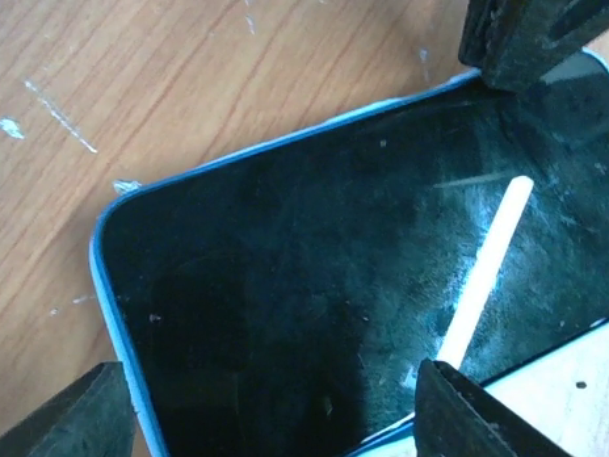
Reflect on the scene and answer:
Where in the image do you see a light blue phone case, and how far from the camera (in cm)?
(118, 323), 10.8 cm

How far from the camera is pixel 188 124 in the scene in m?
0.138

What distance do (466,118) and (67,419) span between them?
0.379ft

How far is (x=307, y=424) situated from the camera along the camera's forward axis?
0.363ft

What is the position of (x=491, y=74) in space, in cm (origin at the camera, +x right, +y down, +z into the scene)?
(4.8, -4.0, 13.3)

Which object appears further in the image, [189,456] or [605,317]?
[605,317]

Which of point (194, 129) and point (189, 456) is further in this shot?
point (194, 129)

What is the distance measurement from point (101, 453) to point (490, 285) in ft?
0.304

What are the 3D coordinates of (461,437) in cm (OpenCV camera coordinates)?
(2.2, 2.9, 7.5)

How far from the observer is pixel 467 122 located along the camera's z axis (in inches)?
5.39

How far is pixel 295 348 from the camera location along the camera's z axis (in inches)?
4.49

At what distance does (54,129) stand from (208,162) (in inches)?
1.76

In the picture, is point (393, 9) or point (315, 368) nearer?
point (315, 368)

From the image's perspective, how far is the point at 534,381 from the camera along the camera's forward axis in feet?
0.452

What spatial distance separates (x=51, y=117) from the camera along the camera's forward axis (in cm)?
13.2

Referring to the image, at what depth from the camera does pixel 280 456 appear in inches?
4.26

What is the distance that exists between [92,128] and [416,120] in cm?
8.6

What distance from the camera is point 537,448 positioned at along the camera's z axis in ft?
0.213
